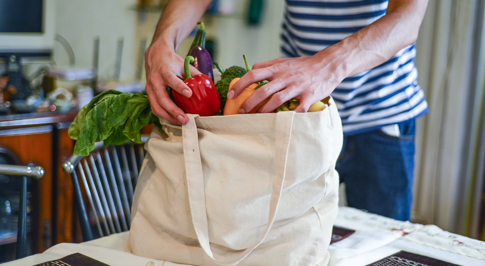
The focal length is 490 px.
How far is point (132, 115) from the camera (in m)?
0.935
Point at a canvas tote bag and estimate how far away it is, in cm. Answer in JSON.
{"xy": [239, 190], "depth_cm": 77.6}
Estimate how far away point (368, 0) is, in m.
1.240
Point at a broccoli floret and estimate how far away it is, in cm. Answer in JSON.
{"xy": [226, 82], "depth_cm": 90.3}
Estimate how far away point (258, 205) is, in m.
0.786
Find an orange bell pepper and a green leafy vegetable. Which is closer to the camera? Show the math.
Orange bell pepper: at (240, 99), depth ≈ 82.4 cm
Green leafy vegetable: at (111, 120), depth ≈ 92.2 cm
Compare the depths: 82.4 < 92.2
Closer: orange bell pepper
